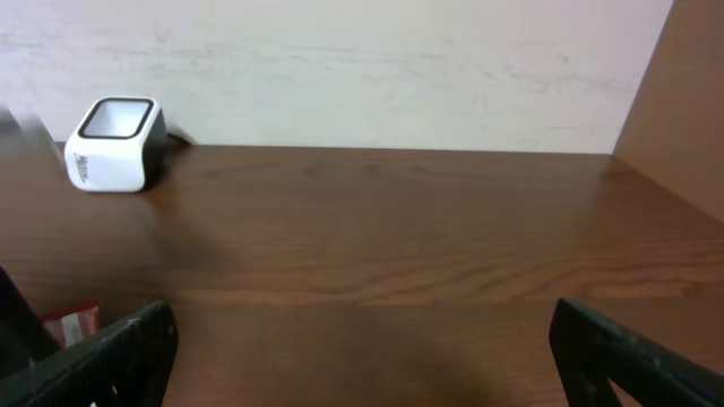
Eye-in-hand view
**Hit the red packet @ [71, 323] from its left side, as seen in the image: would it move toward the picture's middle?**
yes

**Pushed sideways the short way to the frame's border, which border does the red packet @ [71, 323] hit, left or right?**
left

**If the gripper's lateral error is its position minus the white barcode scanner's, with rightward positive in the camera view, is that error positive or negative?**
positive

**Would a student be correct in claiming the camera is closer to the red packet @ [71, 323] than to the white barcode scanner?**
yes

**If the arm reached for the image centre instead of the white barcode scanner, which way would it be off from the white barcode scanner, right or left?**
right

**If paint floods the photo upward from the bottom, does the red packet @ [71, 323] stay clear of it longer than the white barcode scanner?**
no

